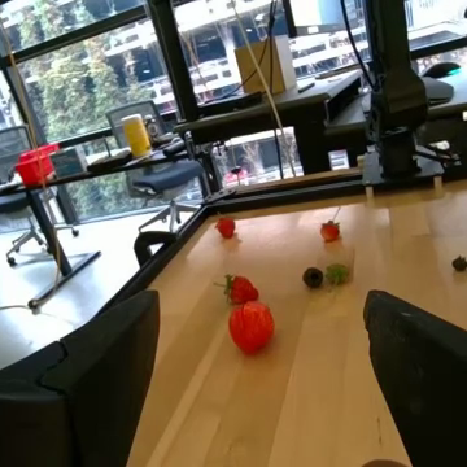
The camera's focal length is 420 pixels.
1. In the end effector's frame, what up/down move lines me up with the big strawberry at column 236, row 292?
down: 174 mm
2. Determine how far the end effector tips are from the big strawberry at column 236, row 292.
roughly 389 mm
